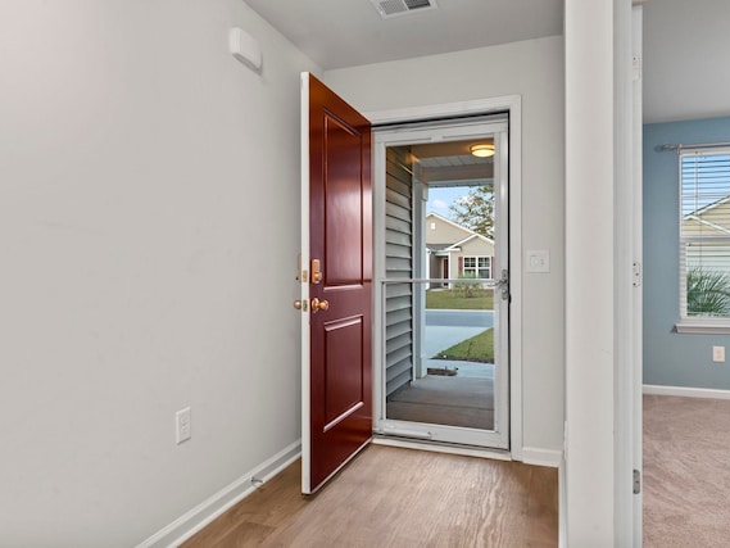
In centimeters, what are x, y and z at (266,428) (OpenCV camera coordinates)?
(-50, 78, 246)

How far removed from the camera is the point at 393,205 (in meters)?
3.16

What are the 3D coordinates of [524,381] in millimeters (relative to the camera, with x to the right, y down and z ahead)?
(891, 603, 2714)

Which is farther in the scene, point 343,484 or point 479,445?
point 479,445

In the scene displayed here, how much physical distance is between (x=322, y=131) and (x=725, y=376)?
155 inches

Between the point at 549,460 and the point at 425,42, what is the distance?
7.92ft

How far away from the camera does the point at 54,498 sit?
1412 mm

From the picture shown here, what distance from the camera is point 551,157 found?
2.65 meters

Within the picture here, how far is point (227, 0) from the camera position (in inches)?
85.6

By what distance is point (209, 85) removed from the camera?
2.06 m

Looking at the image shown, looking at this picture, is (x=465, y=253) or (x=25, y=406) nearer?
(x=25, y=406)

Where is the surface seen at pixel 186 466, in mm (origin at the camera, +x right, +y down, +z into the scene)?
(-705, 761, 1920)

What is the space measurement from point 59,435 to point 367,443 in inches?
73.0

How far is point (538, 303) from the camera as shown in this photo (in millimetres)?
2690

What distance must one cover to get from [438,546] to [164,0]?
2.31m

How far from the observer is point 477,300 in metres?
2.99

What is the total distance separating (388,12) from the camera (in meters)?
2.38

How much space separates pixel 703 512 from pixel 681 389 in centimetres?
227

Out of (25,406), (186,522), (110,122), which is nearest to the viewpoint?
(25,406)

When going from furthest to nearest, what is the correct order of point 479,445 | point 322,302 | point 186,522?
point 479,445, point 322,302, point 186,522

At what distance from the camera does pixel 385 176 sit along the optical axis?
3.16 metres

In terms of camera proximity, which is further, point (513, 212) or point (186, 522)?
point (513, 212)

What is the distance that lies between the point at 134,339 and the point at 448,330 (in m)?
1.93
